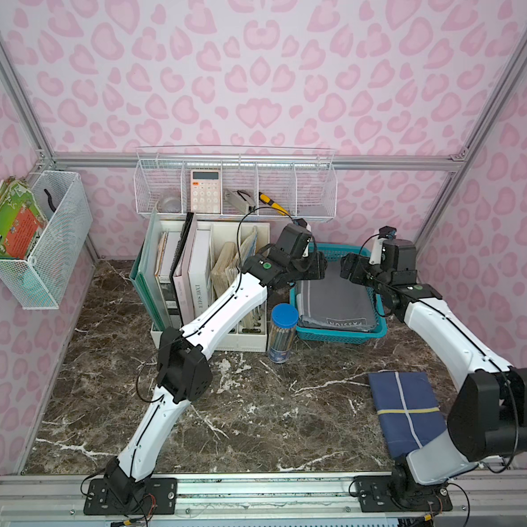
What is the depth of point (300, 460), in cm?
80.0
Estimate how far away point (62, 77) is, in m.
0.818
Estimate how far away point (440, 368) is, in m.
0.948
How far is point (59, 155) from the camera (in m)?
0.970
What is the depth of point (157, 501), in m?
0.737
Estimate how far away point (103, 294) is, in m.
1.137
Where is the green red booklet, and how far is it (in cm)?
(14, 220), 74.5 cm
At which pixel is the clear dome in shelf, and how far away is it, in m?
(172, 204), 0.999 m
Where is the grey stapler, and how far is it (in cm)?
(240, 200), 100.9 cm
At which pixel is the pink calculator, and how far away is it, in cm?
(205, 184), 96.5 cm
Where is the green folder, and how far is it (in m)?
(147, 277), 0.776 m
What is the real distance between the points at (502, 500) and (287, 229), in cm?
76.5
